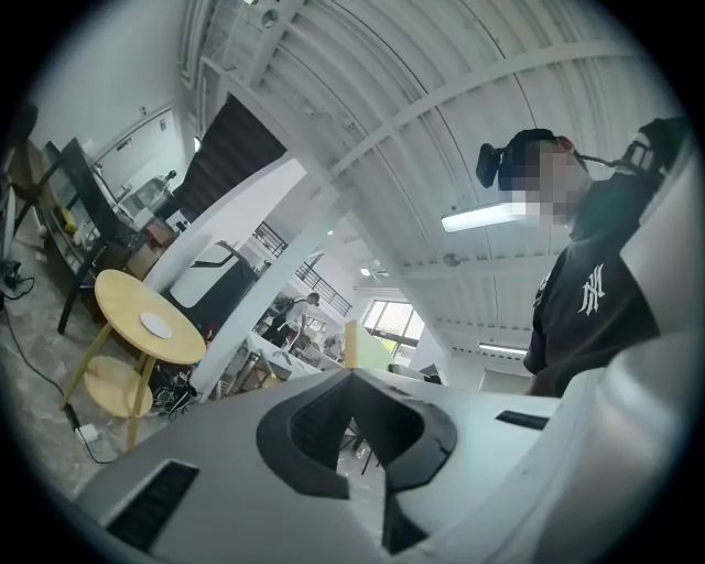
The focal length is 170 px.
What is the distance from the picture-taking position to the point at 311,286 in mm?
7403

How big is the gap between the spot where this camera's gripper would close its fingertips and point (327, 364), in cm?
321.5

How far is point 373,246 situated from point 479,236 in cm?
143.9

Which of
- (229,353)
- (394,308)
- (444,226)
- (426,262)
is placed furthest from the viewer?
(394,308)

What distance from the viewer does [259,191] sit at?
1.85 m

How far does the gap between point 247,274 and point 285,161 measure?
1.46m

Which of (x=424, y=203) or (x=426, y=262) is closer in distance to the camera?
(x=424, y=203)

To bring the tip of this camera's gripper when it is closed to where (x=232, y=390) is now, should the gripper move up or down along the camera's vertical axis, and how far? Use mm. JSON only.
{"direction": "down", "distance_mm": 764}

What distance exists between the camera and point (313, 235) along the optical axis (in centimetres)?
172.7

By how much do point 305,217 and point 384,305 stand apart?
5.59m

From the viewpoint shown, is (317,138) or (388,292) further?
(388,292)

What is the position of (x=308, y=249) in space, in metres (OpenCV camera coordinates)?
(-0.464, -0.351, 1.693)

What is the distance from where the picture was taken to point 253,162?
1.96 m

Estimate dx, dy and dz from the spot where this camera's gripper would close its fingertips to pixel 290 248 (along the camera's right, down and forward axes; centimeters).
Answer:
(-63.1, -39.5, 146.0)

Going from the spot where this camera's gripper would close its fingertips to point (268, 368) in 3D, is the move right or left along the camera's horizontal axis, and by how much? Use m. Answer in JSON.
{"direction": "left", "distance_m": 0.530}

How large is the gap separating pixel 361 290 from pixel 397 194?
22.047 feet

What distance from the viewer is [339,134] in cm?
154.5

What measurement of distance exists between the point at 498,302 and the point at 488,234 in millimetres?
1393

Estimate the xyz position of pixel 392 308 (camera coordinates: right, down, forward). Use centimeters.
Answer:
(187.7, 124.8, 776.0)

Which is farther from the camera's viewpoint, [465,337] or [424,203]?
[465,337]

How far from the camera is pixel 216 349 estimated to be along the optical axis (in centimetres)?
113.4

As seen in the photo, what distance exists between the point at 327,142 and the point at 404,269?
2250 millimetres

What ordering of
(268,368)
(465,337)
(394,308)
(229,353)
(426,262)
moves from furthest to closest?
1. (394,308)
2. (465,337)
3. (426,262)
4. (229,353)
5. (268,368)

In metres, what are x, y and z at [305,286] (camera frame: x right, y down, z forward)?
(-2.124, 0.183, 7.260)

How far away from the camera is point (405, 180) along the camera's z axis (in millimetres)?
1664

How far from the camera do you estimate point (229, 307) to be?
154.7cm

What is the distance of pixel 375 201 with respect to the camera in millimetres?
2119
